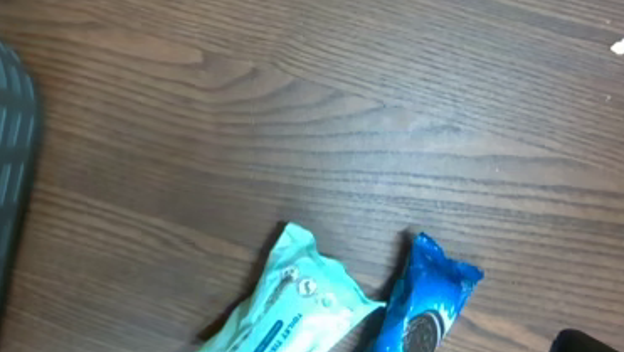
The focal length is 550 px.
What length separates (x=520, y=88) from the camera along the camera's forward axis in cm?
40.1

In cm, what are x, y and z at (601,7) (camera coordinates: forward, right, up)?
(40.3, 20.2, 11.8)

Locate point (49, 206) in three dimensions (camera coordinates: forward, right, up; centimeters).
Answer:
(37.8, -19.0, -2.2)

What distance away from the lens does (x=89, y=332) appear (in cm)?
38.3

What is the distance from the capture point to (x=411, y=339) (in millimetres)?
359

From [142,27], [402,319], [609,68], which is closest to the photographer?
[402,319]

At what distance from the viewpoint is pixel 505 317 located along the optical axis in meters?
0.405

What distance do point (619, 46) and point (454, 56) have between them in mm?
115

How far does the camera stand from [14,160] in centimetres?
31.7

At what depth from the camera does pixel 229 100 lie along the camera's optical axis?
38.6 centimetres

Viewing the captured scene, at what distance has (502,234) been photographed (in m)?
0.403

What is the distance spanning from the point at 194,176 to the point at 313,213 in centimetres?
8.9

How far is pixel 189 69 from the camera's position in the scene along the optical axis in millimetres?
383

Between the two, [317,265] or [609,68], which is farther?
[609,68]

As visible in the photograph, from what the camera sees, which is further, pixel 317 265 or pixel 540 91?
pixel 540 91

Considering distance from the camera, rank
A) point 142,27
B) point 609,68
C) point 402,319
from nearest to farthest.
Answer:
1. point 402,319
2. point 142,27
3. point 609,68

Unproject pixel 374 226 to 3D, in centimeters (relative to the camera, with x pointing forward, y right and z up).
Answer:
(39.6, 4.3, -3.6)

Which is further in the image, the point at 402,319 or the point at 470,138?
the point at 470,138

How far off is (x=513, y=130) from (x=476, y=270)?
102 millimetres

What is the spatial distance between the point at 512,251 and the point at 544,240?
0.078ft

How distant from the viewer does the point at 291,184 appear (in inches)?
15.39

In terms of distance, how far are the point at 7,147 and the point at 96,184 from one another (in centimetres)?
8.4

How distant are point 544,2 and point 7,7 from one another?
38.4cm
